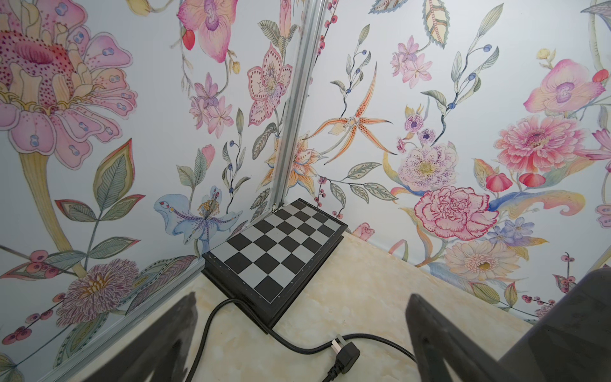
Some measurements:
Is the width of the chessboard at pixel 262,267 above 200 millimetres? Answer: No.
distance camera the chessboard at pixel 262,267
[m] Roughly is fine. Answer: Along the camera's viewing axis, the chessboard at pixel 262,267 is 0.37 metres out.
